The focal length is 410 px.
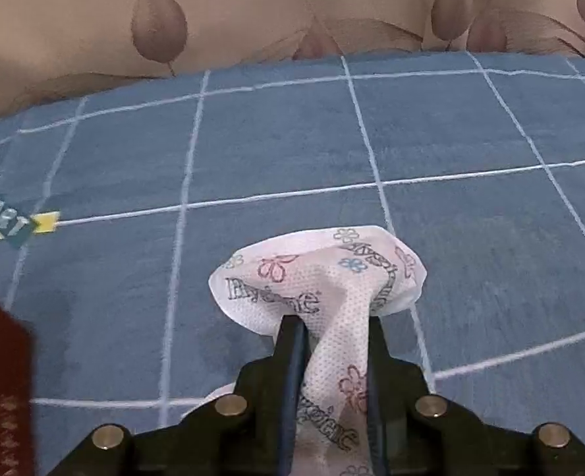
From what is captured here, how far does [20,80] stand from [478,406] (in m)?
0.46

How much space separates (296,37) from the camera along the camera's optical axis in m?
0.34

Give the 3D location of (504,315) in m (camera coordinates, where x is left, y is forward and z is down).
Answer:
(-0.108, 0.185, 0.041)

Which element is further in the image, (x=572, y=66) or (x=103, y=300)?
(x=572, y=66)

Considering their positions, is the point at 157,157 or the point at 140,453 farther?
the point at 157,157

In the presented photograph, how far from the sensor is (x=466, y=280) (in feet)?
0.66

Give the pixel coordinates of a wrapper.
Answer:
[320, 291]

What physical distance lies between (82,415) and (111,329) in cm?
5.1

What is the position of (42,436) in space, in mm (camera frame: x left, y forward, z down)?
(134, 165, 105)

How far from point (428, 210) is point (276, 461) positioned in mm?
194

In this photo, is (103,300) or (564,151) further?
(564,151)

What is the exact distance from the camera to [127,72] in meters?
0.34

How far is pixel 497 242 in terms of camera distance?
0.694 ft

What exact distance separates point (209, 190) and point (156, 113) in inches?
4.40

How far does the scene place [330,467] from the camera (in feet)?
0.33

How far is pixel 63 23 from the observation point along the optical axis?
28.7cm

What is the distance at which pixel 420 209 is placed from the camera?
0.761 ft

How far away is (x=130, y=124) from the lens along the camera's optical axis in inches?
12.21
